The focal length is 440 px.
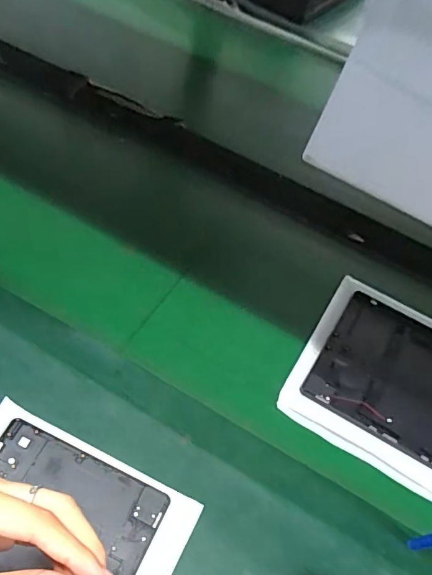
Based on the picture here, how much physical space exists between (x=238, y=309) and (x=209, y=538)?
25.2 centimetres

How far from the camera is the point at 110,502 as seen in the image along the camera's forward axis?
12.78 inches

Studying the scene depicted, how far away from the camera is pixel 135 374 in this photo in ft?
1.333

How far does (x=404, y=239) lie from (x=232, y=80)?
0.360 metres

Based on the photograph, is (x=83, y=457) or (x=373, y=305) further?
(x=373, y=305)

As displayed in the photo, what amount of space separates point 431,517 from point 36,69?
723 mm

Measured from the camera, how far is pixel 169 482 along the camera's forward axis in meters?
0.346

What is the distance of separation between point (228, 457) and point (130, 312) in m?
0.181

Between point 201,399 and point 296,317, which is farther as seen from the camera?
point 296,317

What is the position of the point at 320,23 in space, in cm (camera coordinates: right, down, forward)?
(13.8, -37.1, 90.2)

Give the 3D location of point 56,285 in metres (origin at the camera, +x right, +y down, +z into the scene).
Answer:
(-0.167, 0.001, 0.459)

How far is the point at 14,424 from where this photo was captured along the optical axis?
344 millimetres

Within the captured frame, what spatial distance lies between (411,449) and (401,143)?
0.885 ft

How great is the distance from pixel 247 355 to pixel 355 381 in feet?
0.362

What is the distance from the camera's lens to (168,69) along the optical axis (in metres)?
0.816

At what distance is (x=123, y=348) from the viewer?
1.397 ft

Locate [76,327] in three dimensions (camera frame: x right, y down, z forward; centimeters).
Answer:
(-13.9, 4.1, 42.8)

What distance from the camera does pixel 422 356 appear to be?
0.527 meters

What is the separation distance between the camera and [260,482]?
36.9 centimetres

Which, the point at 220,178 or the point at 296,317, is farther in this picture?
the point at 220,178

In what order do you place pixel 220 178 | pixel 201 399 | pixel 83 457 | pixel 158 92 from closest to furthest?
pixel 83 457 → pixel 201 399 → pixel 220 178 → pixel 158 92

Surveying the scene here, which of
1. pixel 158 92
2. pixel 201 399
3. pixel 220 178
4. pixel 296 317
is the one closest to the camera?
pixel 201 399

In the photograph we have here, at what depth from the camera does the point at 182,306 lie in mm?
494
